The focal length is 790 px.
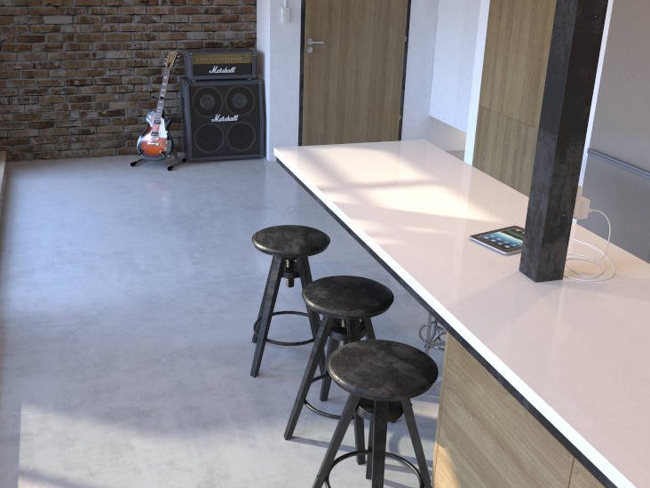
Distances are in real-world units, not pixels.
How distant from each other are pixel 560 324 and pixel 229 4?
550 cm

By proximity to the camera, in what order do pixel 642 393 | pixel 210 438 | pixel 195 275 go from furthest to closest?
pixel 195 275, pixel 210 438, pixel 642 393

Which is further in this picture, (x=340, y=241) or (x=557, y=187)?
(x=340, y=241)

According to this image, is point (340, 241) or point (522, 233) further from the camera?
point (340, 241)

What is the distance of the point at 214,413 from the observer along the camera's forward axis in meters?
3.33

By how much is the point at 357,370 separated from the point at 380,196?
38.3 inches

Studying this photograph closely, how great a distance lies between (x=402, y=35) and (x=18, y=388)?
486cm

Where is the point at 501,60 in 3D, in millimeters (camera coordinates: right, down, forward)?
(1141, -1185, 5179)

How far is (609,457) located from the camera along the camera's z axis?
164 centimetres

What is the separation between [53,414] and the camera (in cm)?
327

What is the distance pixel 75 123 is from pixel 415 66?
3086mm

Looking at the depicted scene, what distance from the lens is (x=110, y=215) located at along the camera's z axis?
5.62 m

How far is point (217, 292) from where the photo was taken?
446cm

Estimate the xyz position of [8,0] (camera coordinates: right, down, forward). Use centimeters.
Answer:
(-258, -198, 638)

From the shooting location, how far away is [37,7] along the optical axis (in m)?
6.47

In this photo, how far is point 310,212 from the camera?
19.1ft

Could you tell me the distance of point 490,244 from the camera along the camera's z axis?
274 centimetres

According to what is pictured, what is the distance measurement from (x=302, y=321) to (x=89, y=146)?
3.69 meters

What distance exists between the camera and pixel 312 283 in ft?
10.2

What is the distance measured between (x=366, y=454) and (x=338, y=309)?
0.64 m

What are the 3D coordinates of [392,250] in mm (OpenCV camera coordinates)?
(228, 22, 2689)

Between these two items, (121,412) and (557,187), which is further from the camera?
(121,412)

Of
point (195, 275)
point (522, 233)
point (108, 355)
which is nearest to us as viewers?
point (522, 233)
